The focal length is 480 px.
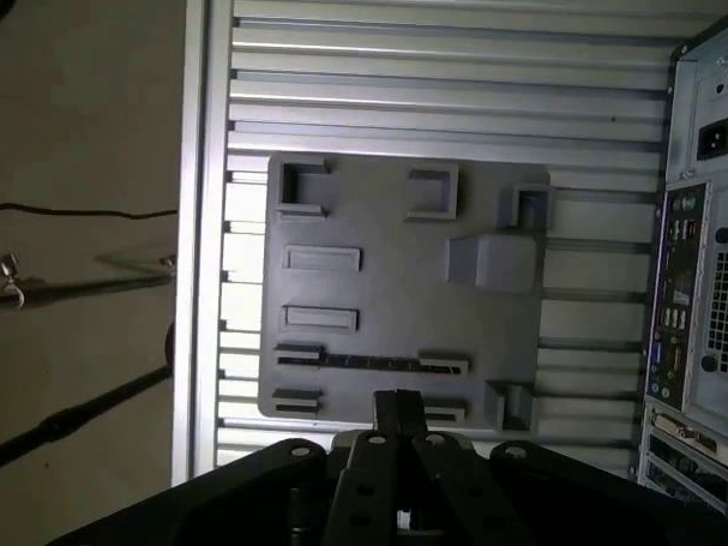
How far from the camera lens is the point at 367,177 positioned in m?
0.37

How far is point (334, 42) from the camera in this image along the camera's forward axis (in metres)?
0.37

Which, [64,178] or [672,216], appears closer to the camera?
[672,216]

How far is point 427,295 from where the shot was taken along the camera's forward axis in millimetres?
368

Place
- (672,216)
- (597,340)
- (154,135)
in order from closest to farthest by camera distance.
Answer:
1. (672,216)
2. (597,340)
3. (154,135)

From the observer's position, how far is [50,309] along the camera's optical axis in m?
1.16

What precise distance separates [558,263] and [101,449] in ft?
4.03

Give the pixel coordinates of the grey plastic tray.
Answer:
(395,265)

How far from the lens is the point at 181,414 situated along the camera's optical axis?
37.8 centimetres

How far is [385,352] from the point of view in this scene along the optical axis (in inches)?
14.53

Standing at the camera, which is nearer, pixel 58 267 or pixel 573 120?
pixel 573 120

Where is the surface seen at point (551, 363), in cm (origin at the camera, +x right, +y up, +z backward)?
(14.9, -7.2, -37.5)

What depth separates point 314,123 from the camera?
14.61 inches

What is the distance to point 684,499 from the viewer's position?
0.32 m

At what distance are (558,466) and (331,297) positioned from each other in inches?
10.63

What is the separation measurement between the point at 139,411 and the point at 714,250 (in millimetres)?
1224

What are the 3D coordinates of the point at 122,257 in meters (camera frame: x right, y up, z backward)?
(-0.591, 0.038, -1.151)

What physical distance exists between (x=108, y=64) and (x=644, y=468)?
4.295ft
